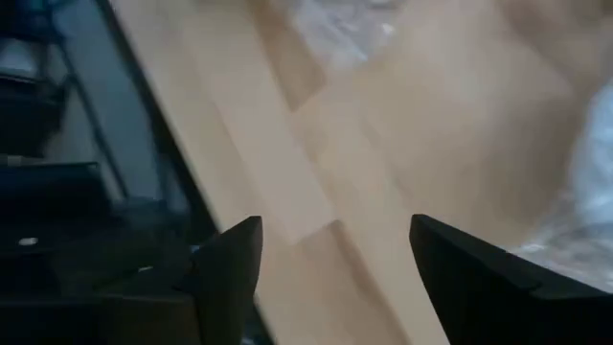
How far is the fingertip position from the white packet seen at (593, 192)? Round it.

approximately 9cm

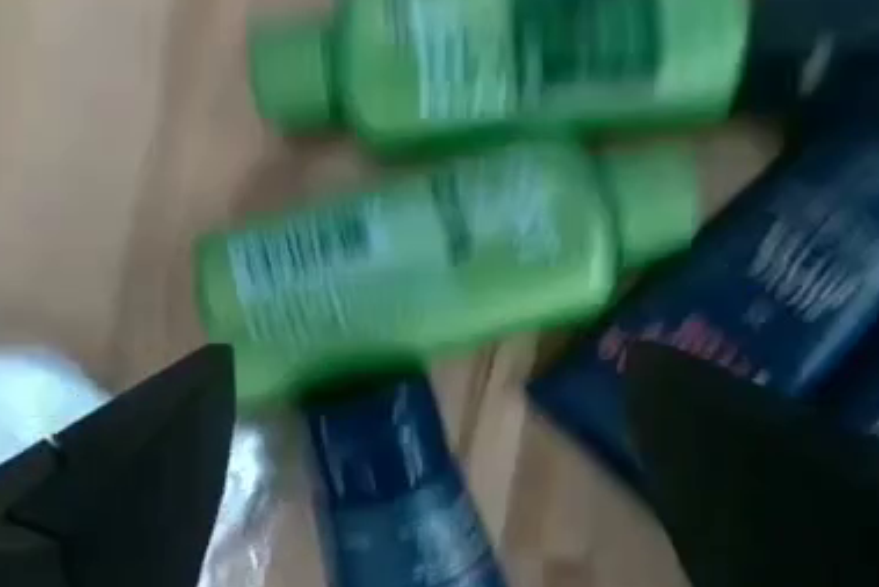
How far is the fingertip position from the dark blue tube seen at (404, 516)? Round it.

approximately 5cm

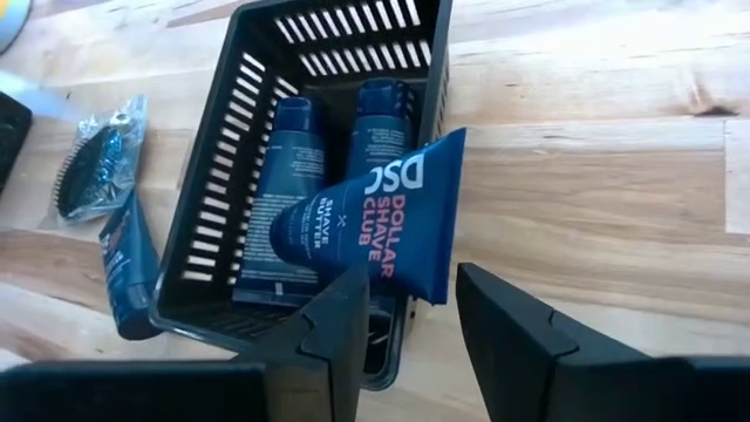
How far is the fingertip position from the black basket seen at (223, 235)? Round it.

approximately 11cm

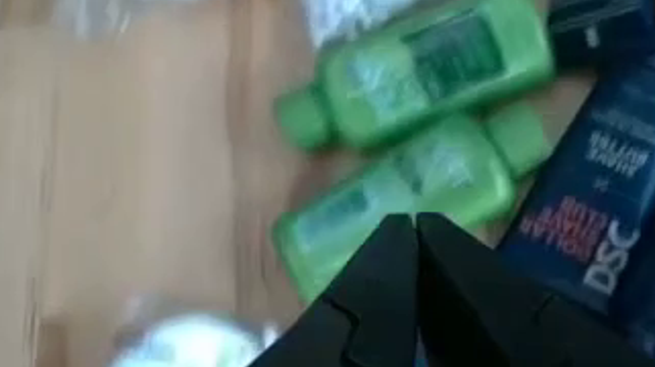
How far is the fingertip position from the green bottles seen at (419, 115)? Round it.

approximately 13cm

